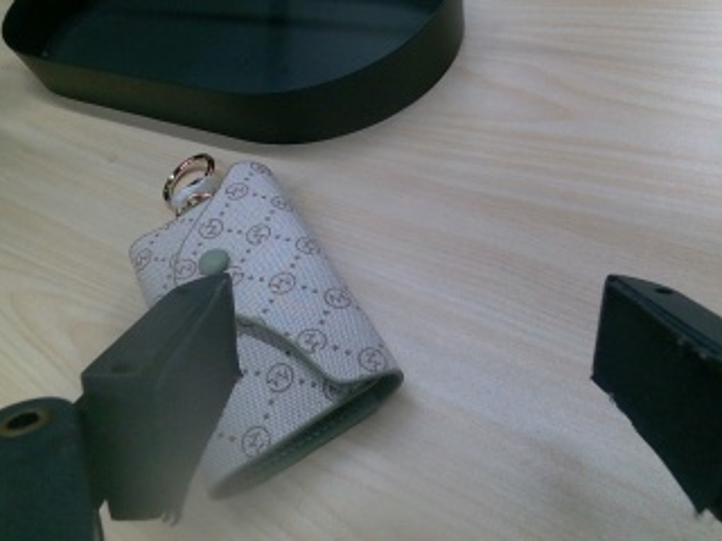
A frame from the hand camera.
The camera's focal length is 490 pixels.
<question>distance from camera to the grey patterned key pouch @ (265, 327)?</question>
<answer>146 mm.</answer>
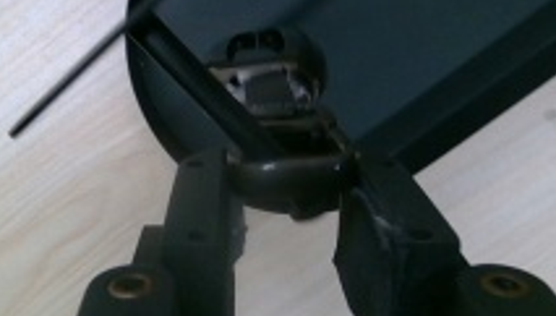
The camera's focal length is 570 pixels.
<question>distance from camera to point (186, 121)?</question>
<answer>266 mm.</answer>
